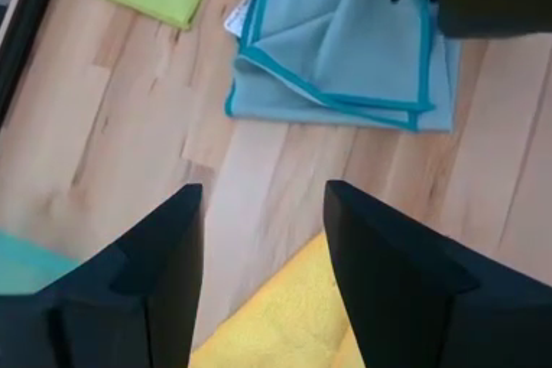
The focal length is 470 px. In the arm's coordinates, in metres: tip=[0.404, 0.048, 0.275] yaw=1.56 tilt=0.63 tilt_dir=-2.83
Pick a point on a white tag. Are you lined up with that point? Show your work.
White tag: at (236, 19)
Where the gripper would land if it went straight down: (311, 228)
Offset right in the image ≈ -0.056 m
Offset up in the image ≈ 0.178 m
Image right, in the arm's axes = (cos(yaw), sin(yaw)) = (cos(1.56), sin(1.56)) = (0.011, 1.000)
Image up, in the arm's axes = (-sin(yaw), cos(yaw)) = (-1.000, 0.011)
Move = offset right × image right + offset up × image up = -0.056 × (0.011, 1.000) + 0.178 × (-1.000, 0.011) = (-0.179, -0.054) m
New position = tip + move = (0.404, 0.048) + (-0.179, -0.054) = (0.225, -0.006) m
Length of the move = √((-0.179)² + (-0.054)²) = 0.187 m
Lined up (within 0.02 m)? 0.187 ≥ 0.02, so no
